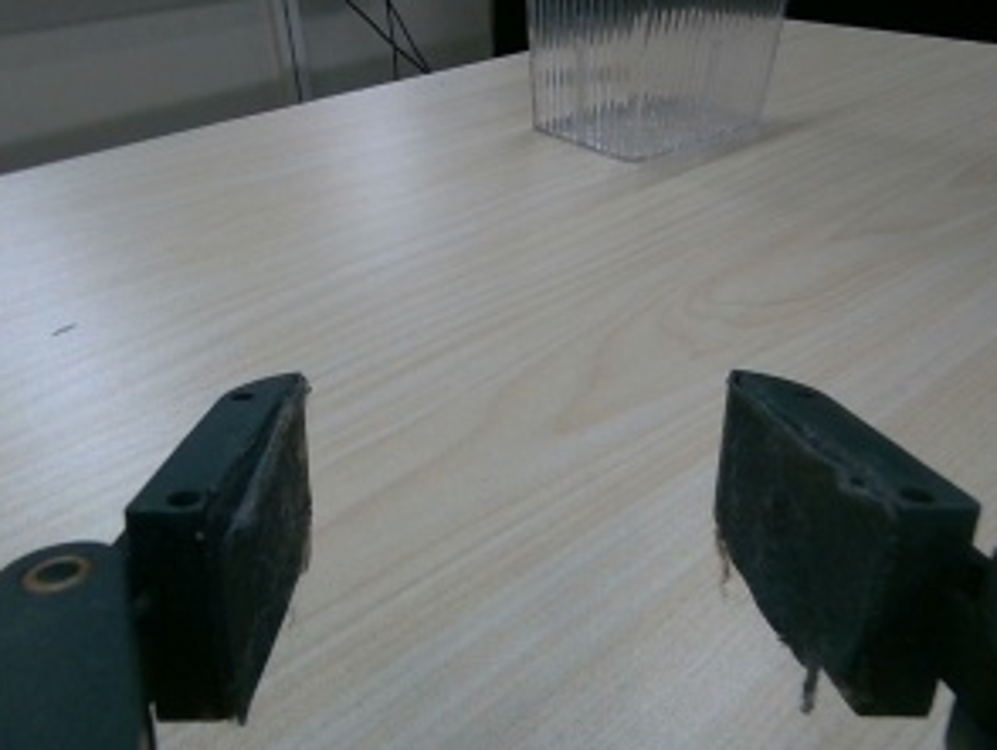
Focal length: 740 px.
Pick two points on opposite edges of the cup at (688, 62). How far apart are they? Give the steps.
True size ≈ 12.1 cm
Opposite edges: (530, 62), (774, 62)
Size in pixels = 774 − 530 = 244 px
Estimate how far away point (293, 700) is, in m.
0.137
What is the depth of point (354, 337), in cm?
23.9
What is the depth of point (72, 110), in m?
1.263
